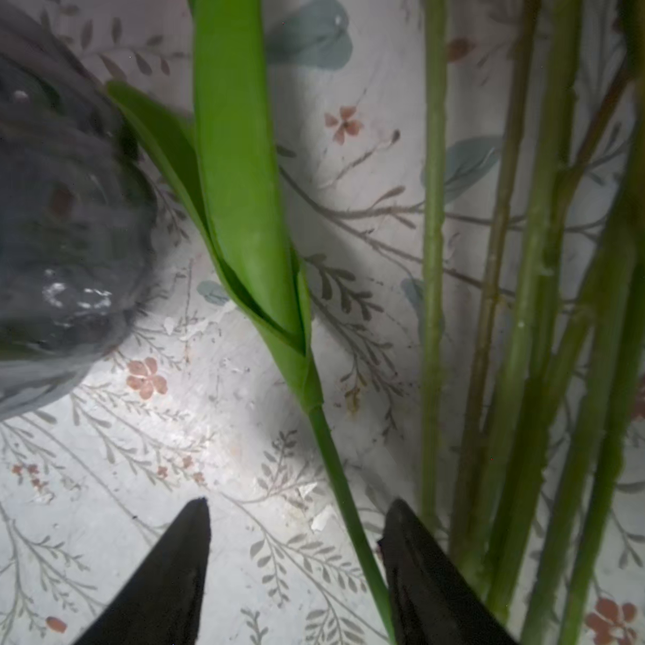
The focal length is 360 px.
Operator: Making a two-panel strip of the green stem @ (487, 296) and the leaf @ (308, 41) arranged as they are in the photo, which panel goes on the left, the leaf @ (308, 41) or the green stem @ (487, 296)?
a. the green stem
b. the leaf
Robot: b. the leaf
Operator: Poking the leaf @ (308, 41) so it drifts toward the green stem @ (487, 296): left or right side, as the camera sees it?
a. left
b. right
Robot: a. left
Operator: Counting pixel rows from the top of the image, which of the green stem @ (487, 296) or the leaf @ (308, 41) has the lower row index?
a. the leaf
b. the green stem
Robot: a. the leaf
